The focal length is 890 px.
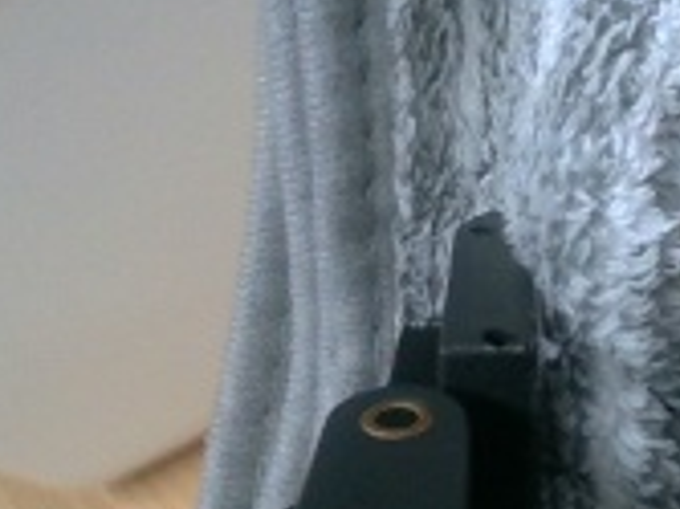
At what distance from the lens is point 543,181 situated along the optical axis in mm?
88

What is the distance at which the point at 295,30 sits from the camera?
0.378ft

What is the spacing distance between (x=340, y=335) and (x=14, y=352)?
0.506 feet

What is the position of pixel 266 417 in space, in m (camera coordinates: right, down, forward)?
(-0.010, 0.024, 0.136)

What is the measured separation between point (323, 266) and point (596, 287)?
4.3 cm

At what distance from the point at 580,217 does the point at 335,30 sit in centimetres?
4.2

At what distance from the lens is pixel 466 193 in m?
0.103

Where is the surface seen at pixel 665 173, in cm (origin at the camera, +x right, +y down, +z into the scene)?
(3.0, -0.8, 7.9)

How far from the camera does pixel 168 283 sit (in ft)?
0.778

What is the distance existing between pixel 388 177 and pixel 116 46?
91mm

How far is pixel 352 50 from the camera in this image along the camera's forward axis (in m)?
0.111

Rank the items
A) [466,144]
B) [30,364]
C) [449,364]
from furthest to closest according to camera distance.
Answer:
[30,364]
[466,144]
[449,364]

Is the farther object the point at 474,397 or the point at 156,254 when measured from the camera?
the point at 156,254

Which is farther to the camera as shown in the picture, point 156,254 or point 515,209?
point 156,254

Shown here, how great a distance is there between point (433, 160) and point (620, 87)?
1.14 inches

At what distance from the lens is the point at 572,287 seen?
8.5 centimetres

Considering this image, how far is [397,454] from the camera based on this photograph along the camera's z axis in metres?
0.068

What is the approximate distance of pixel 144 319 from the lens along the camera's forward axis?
247 millimetres

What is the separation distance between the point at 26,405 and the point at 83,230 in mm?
70

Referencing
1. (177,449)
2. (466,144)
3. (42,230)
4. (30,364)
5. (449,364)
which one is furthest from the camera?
(177,449)

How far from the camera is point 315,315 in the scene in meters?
0.120

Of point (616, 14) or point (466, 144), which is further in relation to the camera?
point (466, 144)

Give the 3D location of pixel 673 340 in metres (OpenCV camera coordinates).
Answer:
(0.032, 0.008, 0.080)
